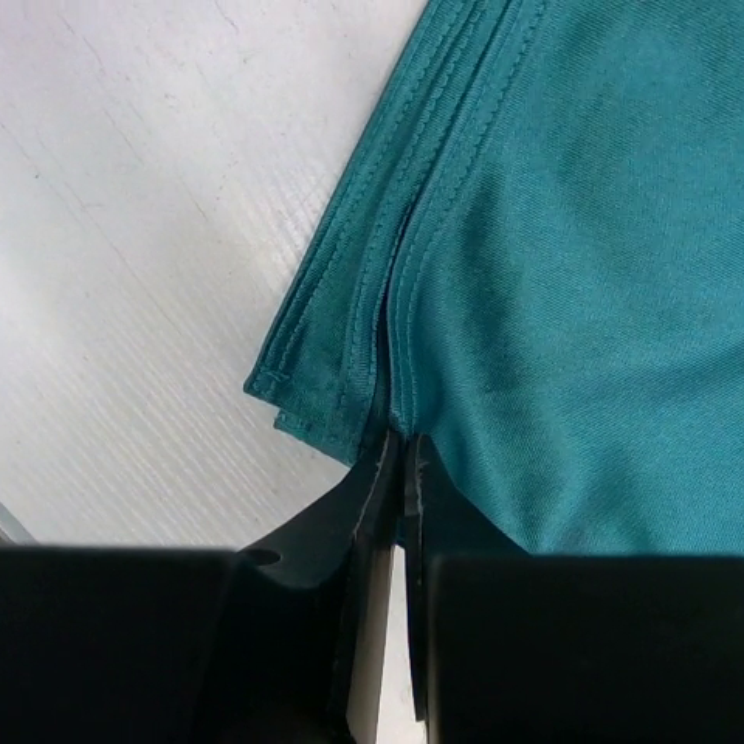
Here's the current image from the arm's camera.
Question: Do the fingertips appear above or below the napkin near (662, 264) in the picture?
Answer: below

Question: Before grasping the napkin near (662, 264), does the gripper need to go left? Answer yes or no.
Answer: no

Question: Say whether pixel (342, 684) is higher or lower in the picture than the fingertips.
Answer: lower

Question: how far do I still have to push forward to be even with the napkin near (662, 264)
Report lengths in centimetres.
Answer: 3.9 centimetres

